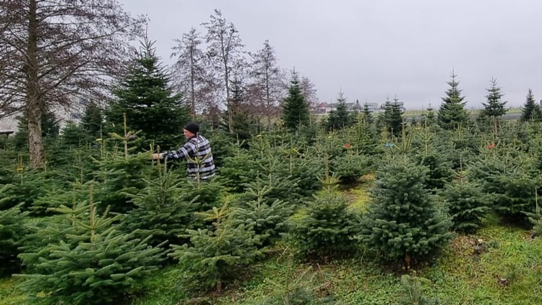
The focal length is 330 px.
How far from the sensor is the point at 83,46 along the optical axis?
10.7 meters

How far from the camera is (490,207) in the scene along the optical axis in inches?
188

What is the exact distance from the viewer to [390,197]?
12.1ft

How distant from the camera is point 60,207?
3.51 m

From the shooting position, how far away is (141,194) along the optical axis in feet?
13.9

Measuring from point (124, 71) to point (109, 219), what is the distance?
8.81m

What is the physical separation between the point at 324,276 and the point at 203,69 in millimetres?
16666

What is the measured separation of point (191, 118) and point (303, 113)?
932 centimetres

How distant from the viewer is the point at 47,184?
7.69 m

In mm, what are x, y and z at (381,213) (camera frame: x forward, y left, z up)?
(3725, -1229, -682)

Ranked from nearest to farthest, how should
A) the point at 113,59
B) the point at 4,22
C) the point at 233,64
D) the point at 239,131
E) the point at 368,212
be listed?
the point at 368,212 < the point at 4,22 < the point at 113,59 < the point at 239,131 < the point at 233,64

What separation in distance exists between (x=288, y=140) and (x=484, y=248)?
844cm

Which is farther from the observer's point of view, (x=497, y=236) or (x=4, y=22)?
(x=4, y=22)

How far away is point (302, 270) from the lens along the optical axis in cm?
387

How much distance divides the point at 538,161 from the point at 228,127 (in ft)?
44.1

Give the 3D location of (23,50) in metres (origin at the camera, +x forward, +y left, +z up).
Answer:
(10.14, 7.50, 3.09)

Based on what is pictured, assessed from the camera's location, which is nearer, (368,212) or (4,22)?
(368,212)

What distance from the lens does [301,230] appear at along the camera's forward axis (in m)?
3.99

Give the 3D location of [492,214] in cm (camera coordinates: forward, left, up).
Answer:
(513, -339, -95)

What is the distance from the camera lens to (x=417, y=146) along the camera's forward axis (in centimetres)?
927

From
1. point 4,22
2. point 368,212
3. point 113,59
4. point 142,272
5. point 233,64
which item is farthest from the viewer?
point 233,64

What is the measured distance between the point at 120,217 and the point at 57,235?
0.71 m
